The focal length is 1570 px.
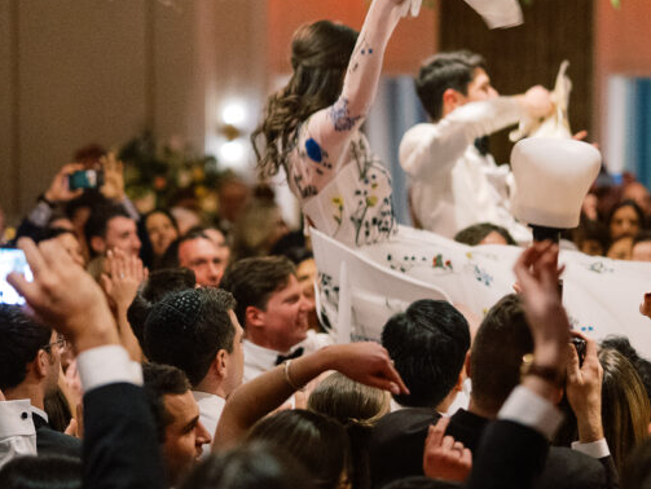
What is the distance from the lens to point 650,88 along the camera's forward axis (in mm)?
13876

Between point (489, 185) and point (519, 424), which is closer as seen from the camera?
point (519, 424)

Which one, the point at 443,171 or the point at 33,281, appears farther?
the point at 443,171

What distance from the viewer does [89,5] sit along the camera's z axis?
39.8ft

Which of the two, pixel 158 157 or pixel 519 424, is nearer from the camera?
pixel 519 424

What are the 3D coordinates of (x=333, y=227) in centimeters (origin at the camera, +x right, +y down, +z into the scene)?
(2, -5, 458)

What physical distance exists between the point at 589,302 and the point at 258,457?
3.03 metres

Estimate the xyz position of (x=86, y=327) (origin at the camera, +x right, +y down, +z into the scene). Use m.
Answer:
(-0.30, 0.11, 2.00)

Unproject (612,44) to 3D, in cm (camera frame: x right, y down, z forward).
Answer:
(229, -160, 1242)

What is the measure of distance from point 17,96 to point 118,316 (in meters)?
7.78

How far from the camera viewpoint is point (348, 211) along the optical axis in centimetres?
459

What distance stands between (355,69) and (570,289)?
101cm

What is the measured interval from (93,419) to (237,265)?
2563 millimetres

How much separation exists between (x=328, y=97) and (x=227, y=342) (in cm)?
103

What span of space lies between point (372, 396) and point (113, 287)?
1.61 m

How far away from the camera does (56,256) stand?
202 cm

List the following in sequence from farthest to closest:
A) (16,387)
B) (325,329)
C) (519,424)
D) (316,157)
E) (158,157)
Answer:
(158,157), (325,329), (316,157), (16,387), (519,424)

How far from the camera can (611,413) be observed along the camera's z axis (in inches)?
128

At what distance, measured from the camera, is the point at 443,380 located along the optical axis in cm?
336

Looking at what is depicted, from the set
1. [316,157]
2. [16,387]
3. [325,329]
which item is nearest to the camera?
[16,387]

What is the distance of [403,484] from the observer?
2.32 meters

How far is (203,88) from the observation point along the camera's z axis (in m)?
11.9

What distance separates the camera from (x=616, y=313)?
459 centimetres
